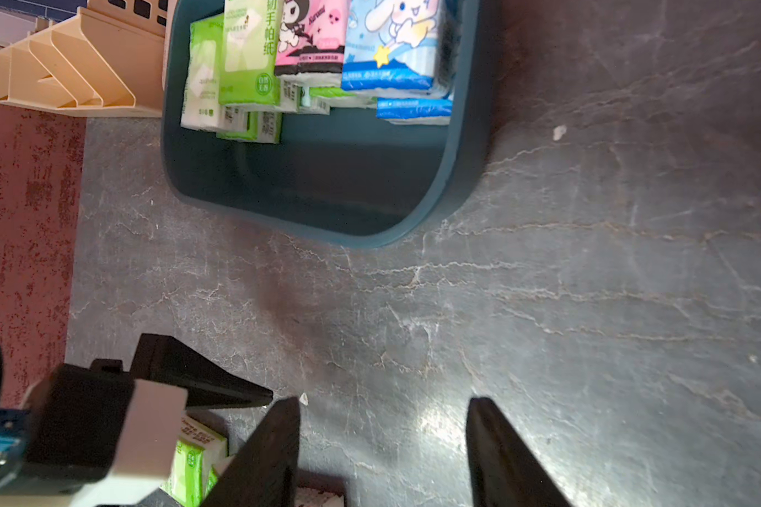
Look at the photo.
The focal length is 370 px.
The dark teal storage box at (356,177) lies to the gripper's left.
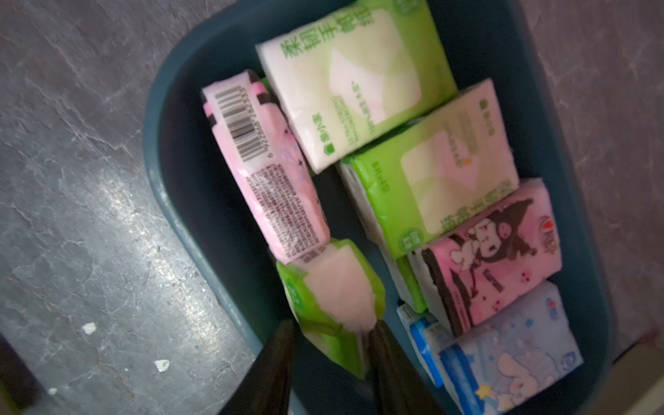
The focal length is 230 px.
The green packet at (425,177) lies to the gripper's right.
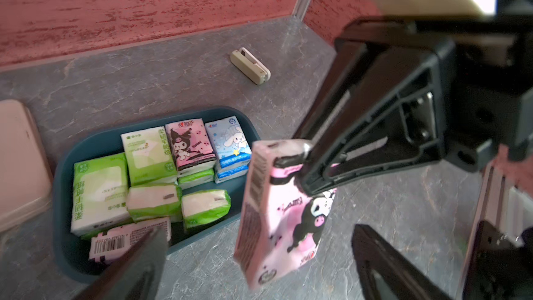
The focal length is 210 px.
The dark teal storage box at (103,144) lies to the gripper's left.
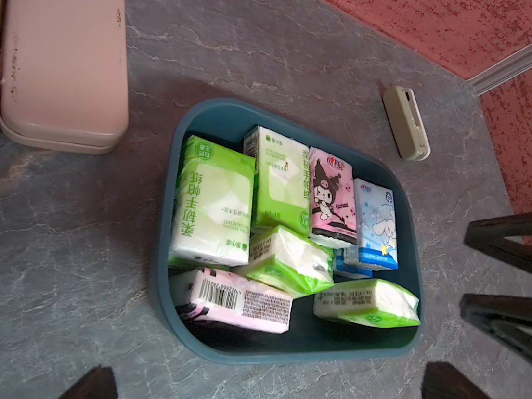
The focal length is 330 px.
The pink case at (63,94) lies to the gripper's left.
